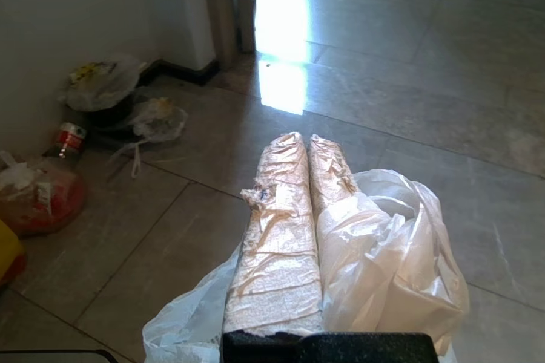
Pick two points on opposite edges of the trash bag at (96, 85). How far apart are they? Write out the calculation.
Physical span ≈ 21.4 cm
Endpoints: (58, 98), (139, 72)
Apparent span = √((139 - 58)² + (98 - 72)²) = 85 px
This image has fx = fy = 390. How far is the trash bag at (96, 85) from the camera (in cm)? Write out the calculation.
Depth = focal length · physical span / apparent span = 390 · 21.4 / 85 = 98.2 cm
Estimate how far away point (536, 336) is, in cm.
71.6
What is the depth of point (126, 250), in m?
0.876
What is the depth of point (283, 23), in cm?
158.4
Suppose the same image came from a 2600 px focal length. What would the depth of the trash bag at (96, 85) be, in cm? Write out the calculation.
Depth = focal length · physical span / apparent span = 2600 · 21.4 / 85 = 654.6 cm
